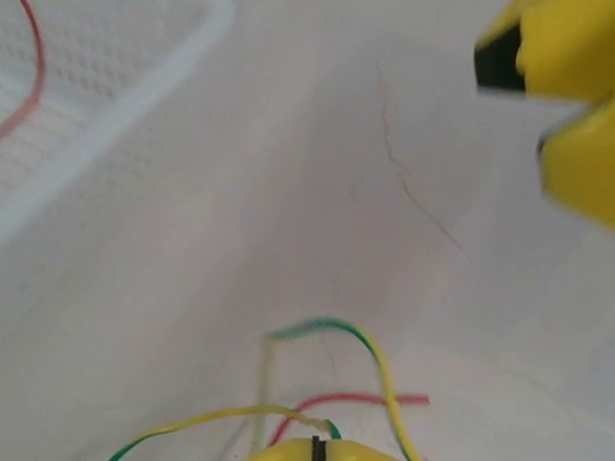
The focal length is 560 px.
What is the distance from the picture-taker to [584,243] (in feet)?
1.103

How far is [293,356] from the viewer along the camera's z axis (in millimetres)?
280

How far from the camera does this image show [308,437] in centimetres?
25.5

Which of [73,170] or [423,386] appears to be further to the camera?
[423,386]

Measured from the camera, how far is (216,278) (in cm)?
30.5

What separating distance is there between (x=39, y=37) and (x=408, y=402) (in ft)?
1.037

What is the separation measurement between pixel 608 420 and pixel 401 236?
0.144 m

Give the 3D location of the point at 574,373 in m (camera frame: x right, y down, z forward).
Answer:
(0.138, 0.074, 0.282)

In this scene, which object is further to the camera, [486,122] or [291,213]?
[486,122]

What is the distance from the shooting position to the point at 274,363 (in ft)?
0.906

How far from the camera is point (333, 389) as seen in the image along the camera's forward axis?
10.63 inches

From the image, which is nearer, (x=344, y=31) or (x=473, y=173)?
(x=473, y=173)

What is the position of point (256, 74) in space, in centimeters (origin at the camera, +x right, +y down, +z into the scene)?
(-3.7, -11.3, 41.4)

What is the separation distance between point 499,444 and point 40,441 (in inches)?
8.33

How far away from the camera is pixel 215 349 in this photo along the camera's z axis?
0.279 m

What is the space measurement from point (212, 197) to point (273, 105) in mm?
93

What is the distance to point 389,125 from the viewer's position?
390 mm

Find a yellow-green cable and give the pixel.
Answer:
(212,419)
